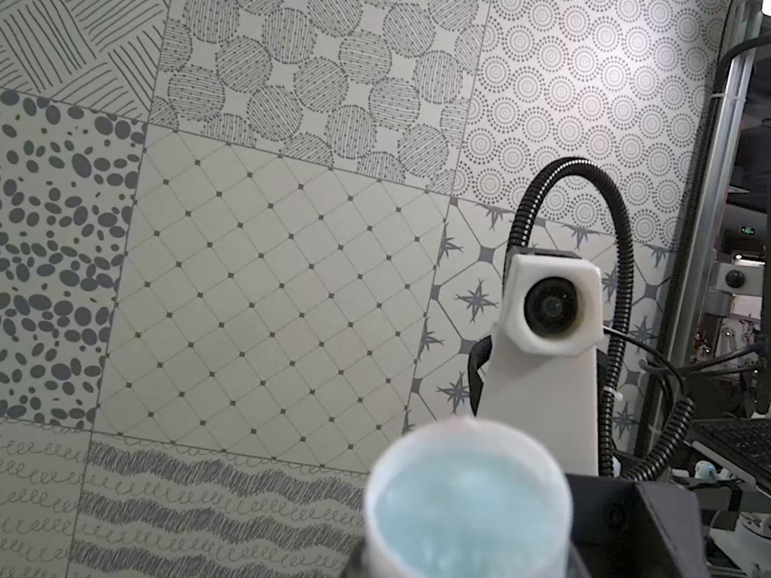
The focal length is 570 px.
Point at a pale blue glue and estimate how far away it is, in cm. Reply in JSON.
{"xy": [464, 509], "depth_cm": 6.9}
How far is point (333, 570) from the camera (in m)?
0.709
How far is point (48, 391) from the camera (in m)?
0.650
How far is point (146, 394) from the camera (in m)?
0.664
